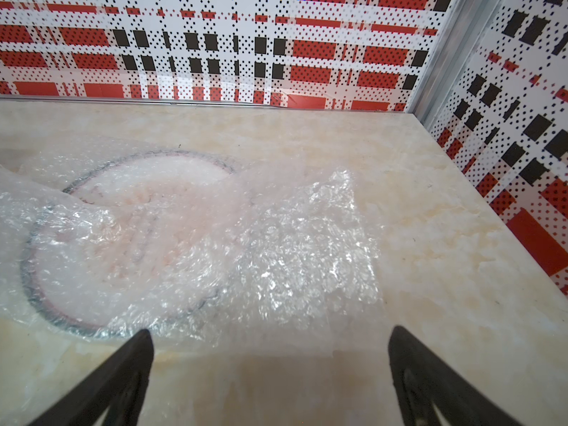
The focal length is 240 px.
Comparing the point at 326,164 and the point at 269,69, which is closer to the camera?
the point at 326,164

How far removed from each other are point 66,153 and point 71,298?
19.9 centimetres

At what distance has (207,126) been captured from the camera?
348 millimetres

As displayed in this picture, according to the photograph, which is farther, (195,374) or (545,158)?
(545,158)

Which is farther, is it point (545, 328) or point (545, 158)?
point (545, 158)

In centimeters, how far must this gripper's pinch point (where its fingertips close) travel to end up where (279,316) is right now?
8.9

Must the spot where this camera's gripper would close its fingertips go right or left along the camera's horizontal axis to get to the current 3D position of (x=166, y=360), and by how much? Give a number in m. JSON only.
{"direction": "left", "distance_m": 0.071}

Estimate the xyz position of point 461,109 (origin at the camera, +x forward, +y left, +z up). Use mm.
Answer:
(398, -275, 152)

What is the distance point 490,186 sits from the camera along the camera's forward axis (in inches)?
14.20

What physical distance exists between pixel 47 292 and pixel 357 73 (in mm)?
496

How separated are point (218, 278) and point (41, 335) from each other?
123 millimetres

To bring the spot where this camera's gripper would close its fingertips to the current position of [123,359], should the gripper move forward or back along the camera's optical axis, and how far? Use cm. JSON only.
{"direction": "back", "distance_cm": 2.0}

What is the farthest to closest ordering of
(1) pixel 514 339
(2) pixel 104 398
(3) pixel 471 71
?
(3) pixel 471 71
(1) pixel 514 339
(2) pixel 104 398

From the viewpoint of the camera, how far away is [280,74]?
1.379 feet

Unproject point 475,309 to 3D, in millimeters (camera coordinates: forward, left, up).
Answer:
(208, -153, -72)

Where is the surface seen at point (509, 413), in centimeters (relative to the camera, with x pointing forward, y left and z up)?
(16.4, -14.0, -11.7)

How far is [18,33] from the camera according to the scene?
0.328 metres

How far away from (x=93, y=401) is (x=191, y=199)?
19.5 cm

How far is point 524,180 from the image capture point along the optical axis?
1.038ft

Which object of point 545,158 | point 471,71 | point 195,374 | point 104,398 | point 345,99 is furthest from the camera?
point 345,99

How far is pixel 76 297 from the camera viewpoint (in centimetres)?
16.6

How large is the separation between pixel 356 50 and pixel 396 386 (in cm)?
44.8

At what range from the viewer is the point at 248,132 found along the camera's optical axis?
0.347 metres

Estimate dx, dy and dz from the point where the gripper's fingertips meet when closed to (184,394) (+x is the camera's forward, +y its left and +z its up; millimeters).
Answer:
(48, 54, -55)

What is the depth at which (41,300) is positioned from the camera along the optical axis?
161 mm

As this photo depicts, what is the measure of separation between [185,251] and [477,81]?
0.457 meters

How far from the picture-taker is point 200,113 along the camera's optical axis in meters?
0.371
